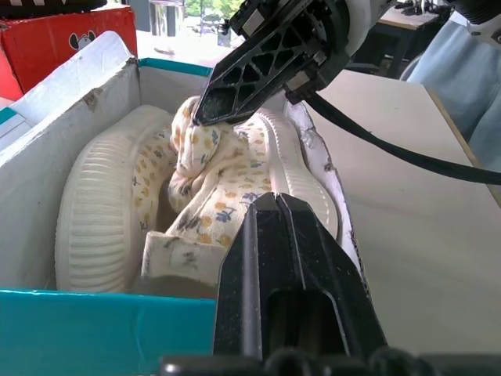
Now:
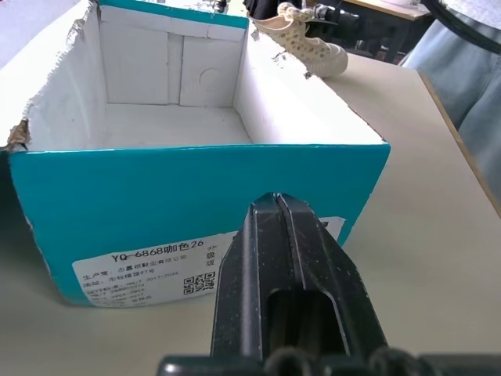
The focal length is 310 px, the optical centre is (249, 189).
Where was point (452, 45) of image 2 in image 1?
[458, 57]
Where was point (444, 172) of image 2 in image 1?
[459, 194]
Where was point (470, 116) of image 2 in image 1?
[480, 125]
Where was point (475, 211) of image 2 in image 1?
[494, 235]
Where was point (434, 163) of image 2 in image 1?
[449, 185]
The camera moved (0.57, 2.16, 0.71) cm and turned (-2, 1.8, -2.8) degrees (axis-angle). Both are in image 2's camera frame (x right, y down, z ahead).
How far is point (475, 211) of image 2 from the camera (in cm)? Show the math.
In image 1: (494, 235)
Lens distortion: too large to triangulate
Estimated depth ≈ 26.4 cm
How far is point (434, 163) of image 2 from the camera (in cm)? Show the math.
In image 1: (449, 185)
Lens distortion: small
With the camera's turn undone = (449, 185) rotated by (2, -1.8, 2.8) degrees = (436, 184)
Shift in y = 184 - 163 = 21 px
Pixels from centre = 184 - 189 = -5 px
Depth = (focal length * move down - pixels from centre * move ahead) / shift = (310 * 2.16 - (-5) * 0.71) / 21 = (669.6 - (-3.55)) / 21 = 673.15 / 21 = 32.1 cm
